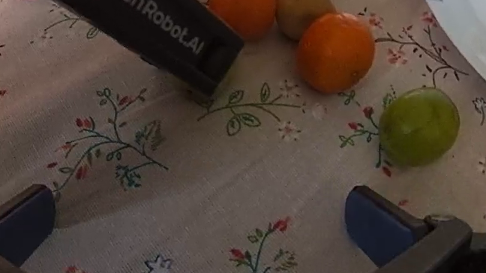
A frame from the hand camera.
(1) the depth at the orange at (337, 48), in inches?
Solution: about 6.6 in
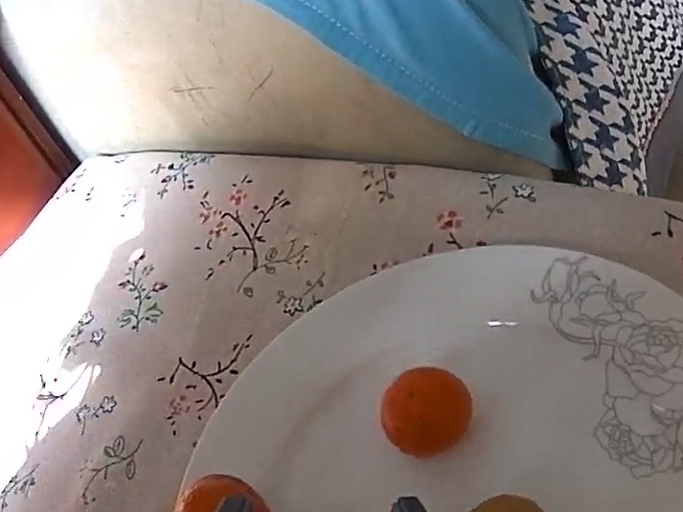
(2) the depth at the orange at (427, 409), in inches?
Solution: about 9.1 in
